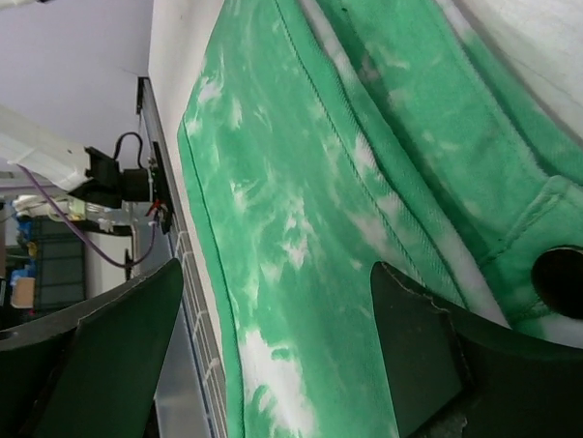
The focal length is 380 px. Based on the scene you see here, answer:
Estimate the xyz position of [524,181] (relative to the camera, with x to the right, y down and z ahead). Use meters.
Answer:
(0.066, -0.011, 0.107)

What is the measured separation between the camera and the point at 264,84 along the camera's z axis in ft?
0.726

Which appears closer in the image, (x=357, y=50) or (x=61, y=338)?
(x=61, y=338)

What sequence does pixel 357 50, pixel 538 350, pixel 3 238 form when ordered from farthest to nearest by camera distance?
pixel 3 238, pixel 357 50, pixel 538 350

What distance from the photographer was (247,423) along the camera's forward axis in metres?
0.217

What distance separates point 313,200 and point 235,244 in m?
0.091

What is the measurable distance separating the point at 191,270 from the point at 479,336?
0.489 m

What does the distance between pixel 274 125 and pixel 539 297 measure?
0.509 feet

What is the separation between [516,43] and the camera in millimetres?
120

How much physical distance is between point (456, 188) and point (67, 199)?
3.766 feet

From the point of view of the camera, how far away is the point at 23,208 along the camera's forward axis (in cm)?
145.3

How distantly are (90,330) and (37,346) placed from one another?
0.016 metres

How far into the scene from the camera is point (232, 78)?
0.879 ft

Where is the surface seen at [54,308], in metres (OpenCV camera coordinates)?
(-1.524, 0.578, 2.400)

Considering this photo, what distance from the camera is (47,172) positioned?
0.577 metres

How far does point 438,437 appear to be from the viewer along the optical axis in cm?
8.2

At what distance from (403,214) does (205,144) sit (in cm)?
21.3

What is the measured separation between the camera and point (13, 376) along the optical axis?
0.195 ft

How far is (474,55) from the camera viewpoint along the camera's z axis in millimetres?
124

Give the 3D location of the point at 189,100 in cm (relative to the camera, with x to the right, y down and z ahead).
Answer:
(-9.1, -10.7, 34.3)

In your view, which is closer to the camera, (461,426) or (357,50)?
(461,426)

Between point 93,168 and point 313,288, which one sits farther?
point 93,168

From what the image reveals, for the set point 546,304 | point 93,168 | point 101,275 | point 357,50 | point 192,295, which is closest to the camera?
point 546,304
